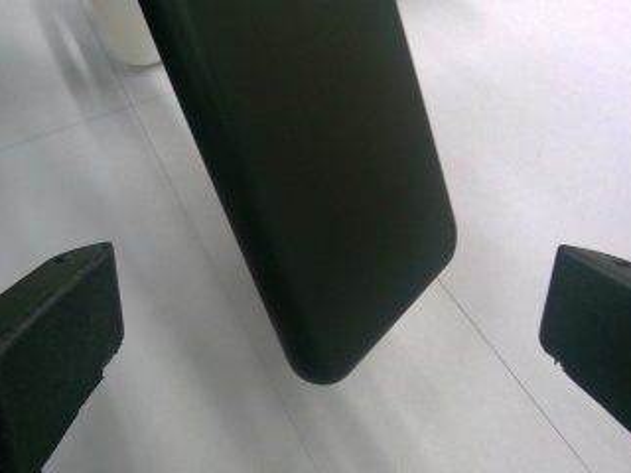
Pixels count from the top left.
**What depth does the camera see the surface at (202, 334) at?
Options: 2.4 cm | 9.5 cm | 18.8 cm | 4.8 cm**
18.8 cm

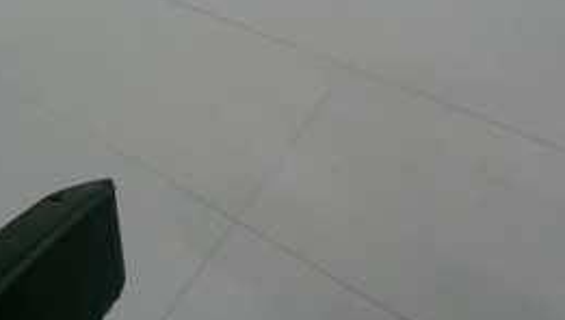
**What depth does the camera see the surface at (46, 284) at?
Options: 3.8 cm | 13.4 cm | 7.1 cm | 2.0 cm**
7.1 cm

